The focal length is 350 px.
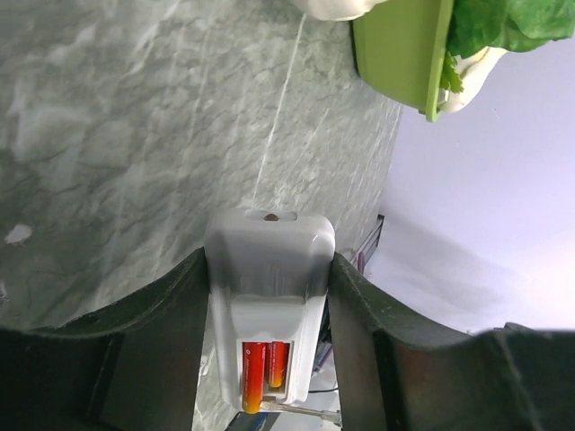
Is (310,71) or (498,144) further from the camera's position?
(498,144)

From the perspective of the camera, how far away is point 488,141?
58.1 cm

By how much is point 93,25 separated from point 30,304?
9.5 cm

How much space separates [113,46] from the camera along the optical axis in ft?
0.385

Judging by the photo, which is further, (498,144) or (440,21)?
(498,144)

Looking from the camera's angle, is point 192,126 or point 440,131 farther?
point 440,131

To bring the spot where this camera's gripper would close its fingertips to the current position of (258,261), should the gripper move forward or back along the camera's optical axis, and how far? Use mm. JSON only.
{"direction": "back", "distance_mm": 19}

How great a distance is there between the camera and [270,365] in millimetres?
166

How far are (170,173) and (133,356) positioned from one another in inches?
4.03

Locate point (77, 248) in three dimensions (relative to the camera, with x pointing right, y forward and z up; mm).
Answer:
(-77, 129, -11)

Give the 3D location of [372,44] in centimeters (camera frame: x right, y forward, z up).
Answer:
(6.9, 28.0, 13.9)

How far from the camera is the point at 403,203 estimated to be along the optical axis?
2.295 feet

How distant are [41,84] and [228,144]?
0.098 meters

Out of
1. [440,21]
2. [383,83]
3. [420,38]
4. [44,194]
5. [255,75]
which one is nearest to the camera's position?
[44,194]

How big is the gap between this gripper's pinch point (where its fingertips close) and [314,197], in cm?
19.2

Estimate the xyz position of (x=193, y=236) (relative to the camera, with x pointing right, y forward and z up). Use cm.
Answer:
(-5.0, 18.9, -1.0)

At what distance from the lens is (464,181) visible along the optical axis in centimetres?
62.5

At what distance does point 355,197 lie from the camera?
48.2cm

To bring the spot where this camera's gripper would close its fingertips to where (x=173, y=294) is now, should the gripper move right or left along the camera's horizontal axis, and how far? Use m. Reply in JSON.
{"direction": "left", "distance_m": 0.025}

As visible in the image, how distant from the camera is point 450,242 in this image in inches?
26.89

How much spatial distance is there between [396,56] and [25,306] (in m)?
0.278

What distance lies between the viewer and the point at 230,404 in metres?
0.180

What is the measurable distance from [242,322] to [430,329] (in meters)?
0.091

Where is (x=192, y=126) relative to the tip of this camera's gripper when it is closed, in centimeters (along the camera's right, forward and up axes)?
(-3.7, 1.3, 6.0)

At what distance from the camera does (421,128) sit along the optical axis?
62.4 centimetres

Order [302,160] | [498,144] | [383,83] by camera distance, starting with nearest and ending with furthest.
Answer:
1. [302,160]
2. [383,83]
3. [498,144]

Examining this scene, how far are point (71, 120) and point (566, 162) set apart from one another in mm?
663
